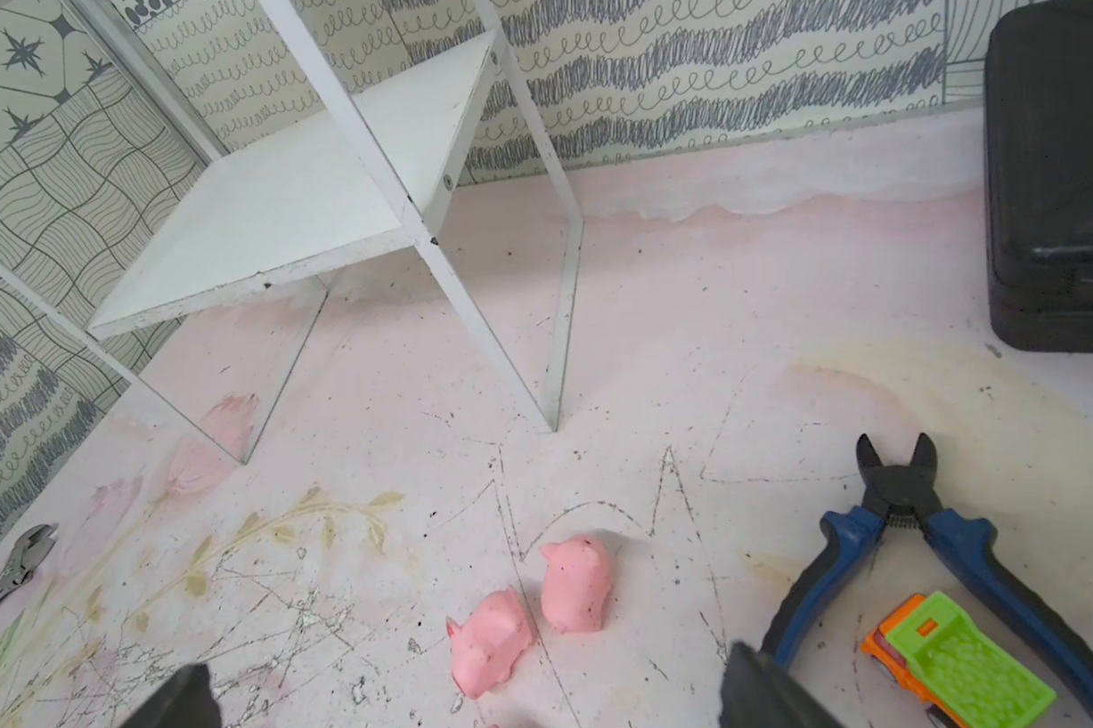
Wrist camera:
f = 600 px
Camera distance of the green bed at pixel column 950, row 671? The camera sees the green bed at pixel column 950, row 671 at a depth of 199mm.
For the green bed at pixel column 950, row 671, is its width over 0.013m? yep
